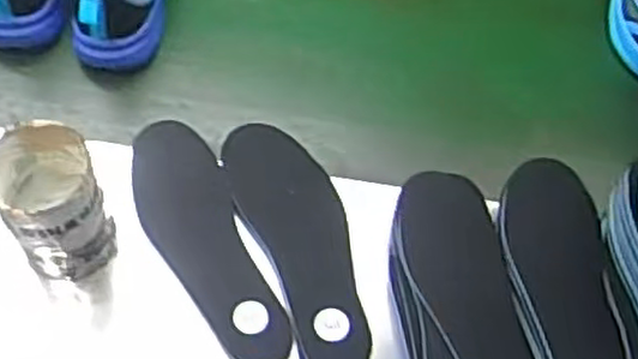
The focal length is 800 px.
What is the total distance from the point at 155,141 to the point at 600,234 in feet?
1.270

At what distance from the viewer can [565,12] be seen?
2.954 ft

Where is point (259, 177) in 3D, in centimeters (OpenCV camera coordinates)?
(-5.3, -0.1, 70.9)

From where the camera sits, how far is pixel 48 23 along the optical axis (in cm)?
77.8

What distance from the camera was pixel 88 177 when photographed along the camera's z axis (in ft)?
1.907

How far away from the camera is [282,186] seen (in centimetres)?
70.8

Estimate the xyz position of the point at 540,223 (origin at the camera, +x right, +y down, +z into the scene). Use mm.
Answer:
(174, 37, 651)

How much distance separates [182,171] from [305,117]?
0.455 ft

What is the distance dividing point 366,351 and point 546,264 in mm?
157

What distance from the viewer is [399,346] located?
648 millimetres

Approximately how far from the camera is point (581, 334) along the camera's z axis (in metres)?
0.625

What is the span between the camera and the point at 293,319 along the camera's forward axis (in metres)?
0.647

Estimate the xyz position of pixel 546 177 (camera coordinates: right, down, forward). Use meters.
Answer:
(0.184, 0.000, 0.674)

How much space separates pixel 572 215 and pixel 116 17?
17.09 inches

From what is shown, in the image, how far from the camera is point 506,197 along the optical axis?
67.2 cm

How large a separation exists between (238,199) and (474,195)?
0.202 m

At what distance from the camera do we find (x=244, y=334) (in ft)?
2.110
